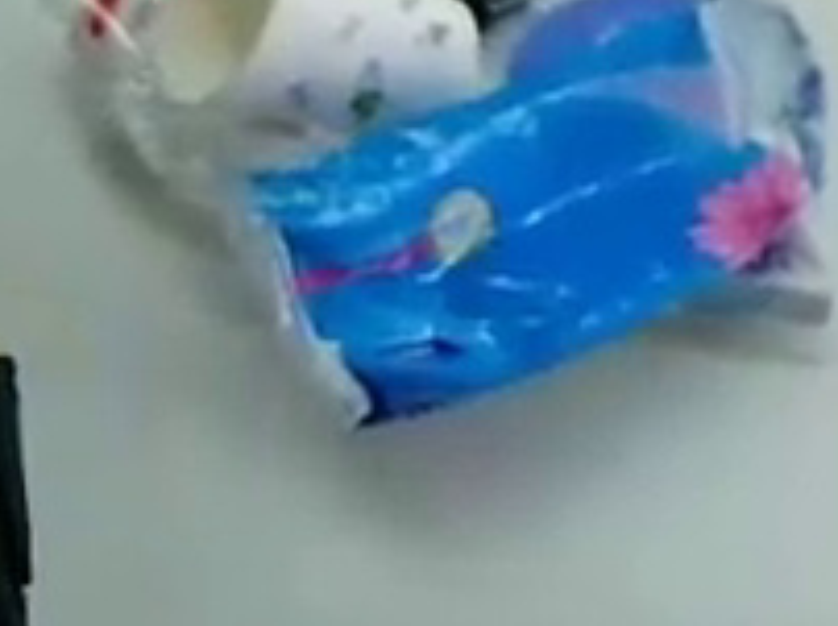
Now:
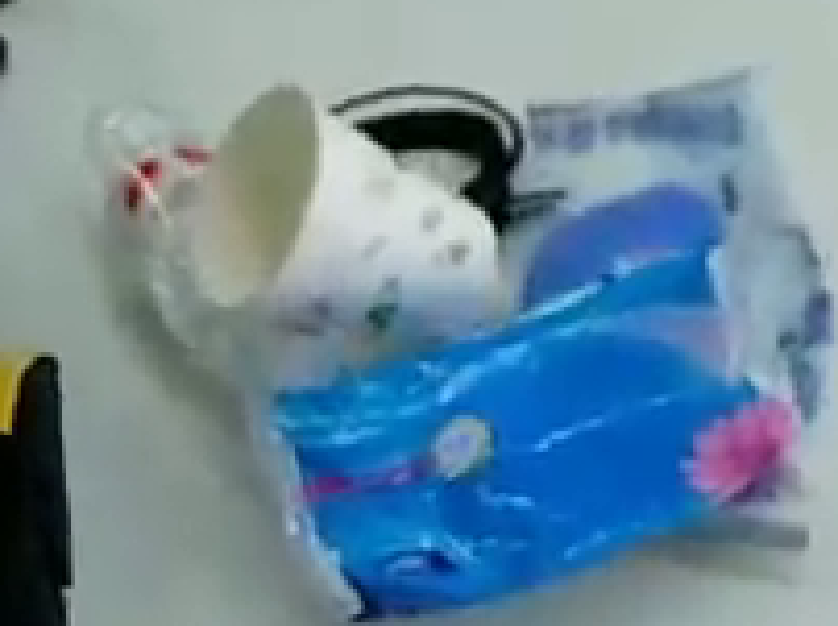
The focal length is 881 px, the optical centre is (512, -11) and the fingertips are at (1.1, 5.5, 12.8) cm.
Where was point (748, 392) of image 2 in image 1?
[753, 153]
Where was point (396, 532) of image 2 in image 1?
[397, 322]
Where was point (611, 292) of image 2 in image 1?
[602, 56]
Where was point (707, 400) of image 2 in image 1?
[711, 163]
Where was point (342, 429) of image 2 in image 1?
[331, 206]
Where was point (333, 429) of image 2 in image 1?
[322, 207]
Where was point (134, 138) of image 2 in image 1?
out of view
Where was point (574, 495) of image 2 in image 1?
[581, 272]
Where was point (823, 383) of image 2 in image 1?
[824, 157]
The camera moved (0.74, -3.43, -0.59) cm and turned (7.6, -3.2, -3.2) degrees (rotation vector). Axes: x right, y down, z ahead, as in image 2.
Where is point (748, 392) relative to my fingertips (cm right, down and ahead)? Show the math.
Same point in image 1: (753, 153)
Lens distortion: too large to triangulate
Depth ≈ 21.6 cm
Right of the camera ≈ 6.4 cm
Down from the camera ≈ 11.0 cm
Offset = (right, down, depth) − fingertips = (6.4, 11.0, 21.6) − (1.1, 5.5, 12.8) = (5.3, 5.5, 8.8) cm
Between the fingers? no
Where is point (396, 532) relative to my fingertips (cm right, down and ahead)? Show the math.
Same point in image 1: (397, 322)
Lens distortion: too large to triangulate
Depth ≈ 18.0 cm
Right of the camera ≈ -2.8 cm
Down from the camera ≈ 13.0 cm
Offset = (right, down, depth) − fingertips = (-2.8, 13.0, 18.0) − (1.1, 5.5, 12.8) = (-3.9, 7.5, 5.2) cm
Between the fingers? no
